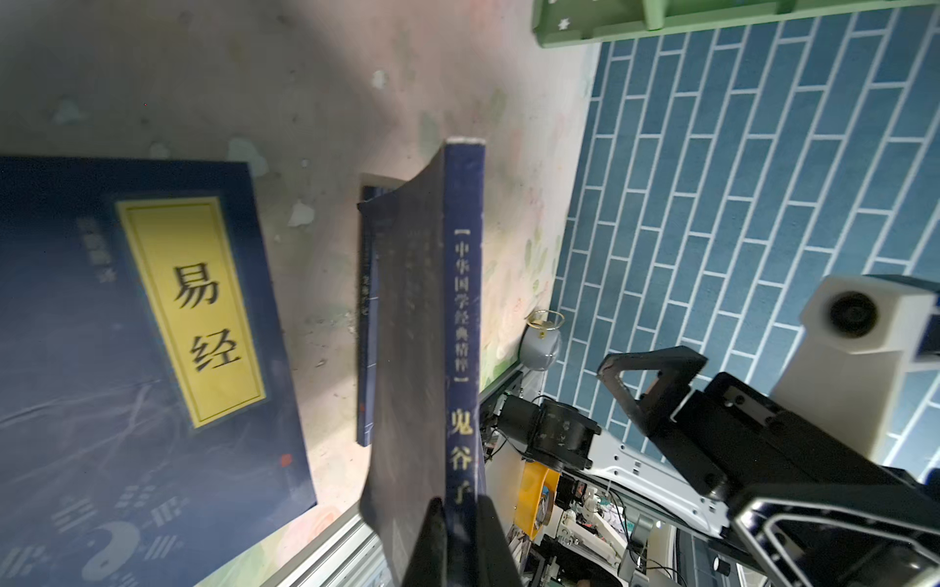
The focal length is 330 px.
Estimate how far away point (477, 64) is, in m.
0.287
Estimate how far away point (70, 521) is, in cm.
11.7
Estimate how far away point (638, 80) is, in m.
0.623
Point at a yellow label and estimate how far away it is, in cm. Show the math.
Location: (177, 237)
Edges: (165, 199), (238, 409)
Span in pixels = √((238 − 165)² + (409 − 199)²) = 222 px
True span ≈ 8.8 cm
Depth = focal length × true span ÷ span in pixels = 330 × 8.8 ÷ 222 = 13.1 cm
